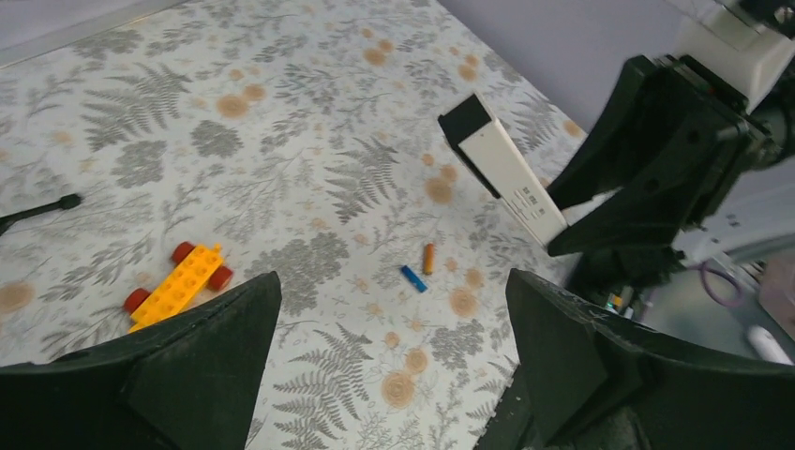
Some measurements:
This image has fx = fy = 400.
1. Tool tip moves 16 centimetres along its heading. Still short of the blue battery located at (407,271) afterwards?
Yes.
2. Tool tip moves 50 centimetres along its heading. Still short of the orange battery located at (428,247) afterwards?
No.
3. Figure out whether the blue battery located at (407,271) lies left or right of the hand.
right
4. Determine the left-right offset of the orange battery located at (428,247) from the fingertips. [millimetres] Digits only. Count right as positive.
43
